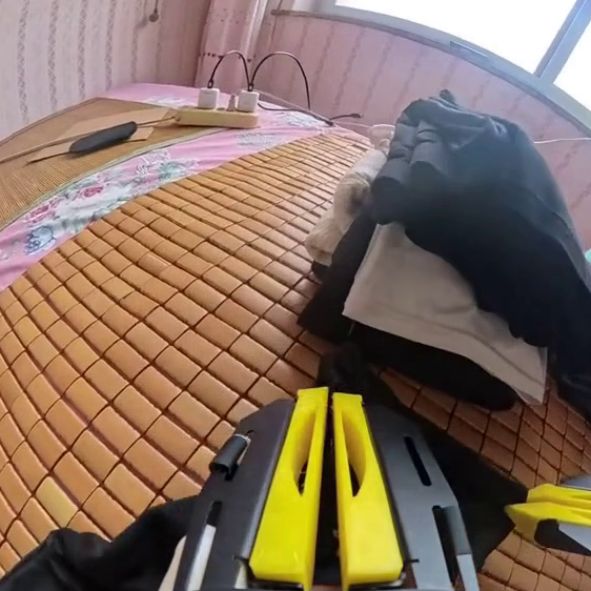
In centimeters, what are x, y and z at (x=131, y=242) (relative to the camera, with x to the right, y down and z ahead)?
(-19.3, -7.4, 33.7)

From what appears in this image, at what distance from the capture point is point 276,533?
5.4 cm

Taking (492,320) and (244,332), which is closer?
(492,320)

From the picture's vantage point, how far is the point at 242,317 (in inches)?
11.12

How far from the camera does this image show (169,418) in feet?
0.669

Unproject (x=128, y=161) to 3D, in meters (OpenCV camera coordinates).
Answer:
(-0.305, -0.266, 0.498)

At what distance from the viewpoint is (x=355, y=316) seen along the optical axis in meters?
0.229

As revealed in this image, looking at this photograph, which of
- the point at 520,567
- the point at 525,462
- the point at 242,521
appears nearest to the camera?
the point at 242,521

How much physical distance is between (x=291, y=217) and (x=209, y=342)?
0.744 feet

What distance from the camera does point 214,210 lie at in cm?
40.0

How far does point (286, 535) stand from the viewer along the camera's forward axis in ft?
0.176

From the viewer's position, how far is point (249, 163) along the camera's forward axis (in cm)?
52.5

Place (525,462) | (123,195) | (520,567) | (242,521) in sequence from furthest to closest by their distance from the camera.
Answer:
(123,195), (525,462), (520,567), (242,521)

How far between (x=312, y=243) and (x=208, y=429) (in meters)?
0.185

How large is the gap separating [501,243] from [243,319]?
220mm

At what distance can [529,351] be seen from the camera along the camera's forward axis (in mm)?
221

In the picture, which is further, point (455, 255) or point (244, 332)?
point (244, 332)

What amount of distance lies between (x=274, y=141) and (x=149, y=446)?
62.4cm

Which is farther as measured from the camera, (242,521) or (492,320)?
(492,320)

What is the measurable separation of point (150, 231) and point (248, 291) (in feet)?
0.528

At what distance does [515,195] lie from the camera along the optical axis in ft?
0.468

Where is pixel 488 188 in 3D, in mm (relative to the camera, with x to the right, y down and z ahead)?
(108, -71, 151)

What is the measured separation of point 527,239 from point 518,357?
13.1 centimetres
